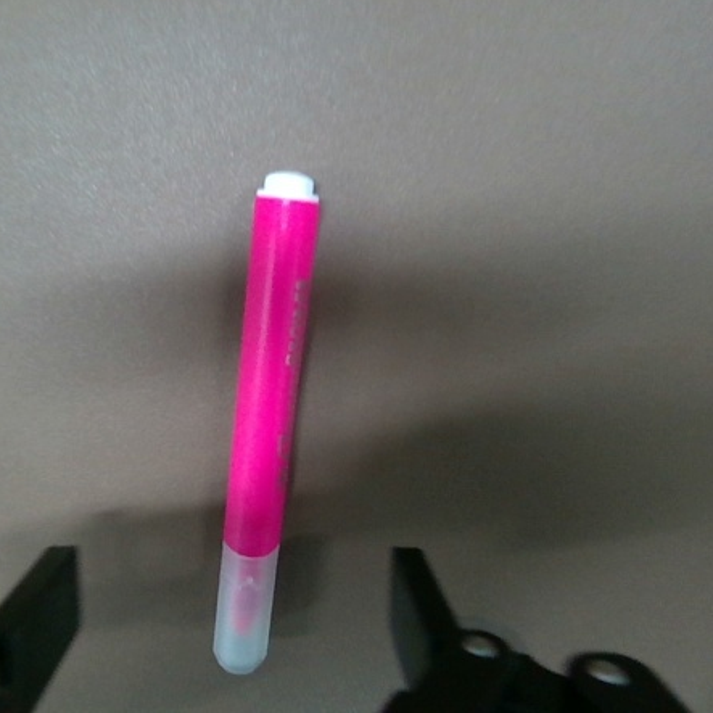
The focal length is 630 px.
Prompt: Please report the distance between the lens and the pink marker.
Response: 0.145 m

Prompt: What is the longest measurement of the pink marker?
Response: 0.134 m

Prompt: the pink marker how wide
Response: 0.014 m

